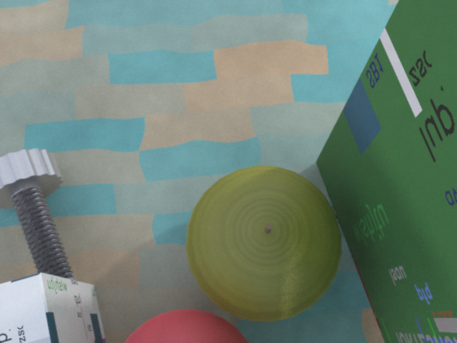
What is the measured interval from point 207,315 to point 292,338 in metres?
0.06

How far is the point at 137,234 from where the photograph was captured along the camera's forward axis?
0.28m

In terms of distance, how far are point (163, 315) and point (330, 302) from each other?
91mm

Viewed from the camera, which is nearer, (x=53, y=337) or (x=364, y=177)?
(x=53, y=337)

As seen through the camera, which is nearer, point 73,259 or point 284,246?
point 284,246

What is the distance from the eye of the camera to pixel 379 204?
20.6cm

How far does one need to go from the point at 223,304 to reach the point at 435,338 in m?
0.09

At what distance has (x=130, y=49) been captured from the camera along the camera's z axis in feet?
1.01

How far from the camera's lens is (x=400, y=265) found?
203 millimetres

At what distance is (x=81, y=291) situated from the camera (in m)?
0.24

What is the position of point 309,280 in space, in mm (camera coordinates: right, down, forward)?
(33, 45, 214)

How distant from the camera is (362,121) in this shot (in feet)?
0.64

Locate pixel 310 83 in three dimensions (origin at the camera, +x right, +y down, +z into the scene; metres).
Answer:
(0.047, -0.051, 0.300)

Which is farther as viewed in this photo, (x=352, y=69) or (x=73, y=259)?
(x=352, y=69)

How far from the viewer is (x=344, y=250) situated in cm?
27.4

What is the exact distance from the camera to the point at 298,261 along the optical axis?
0.21 meters

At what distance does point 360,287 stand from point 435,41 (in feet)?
0.55
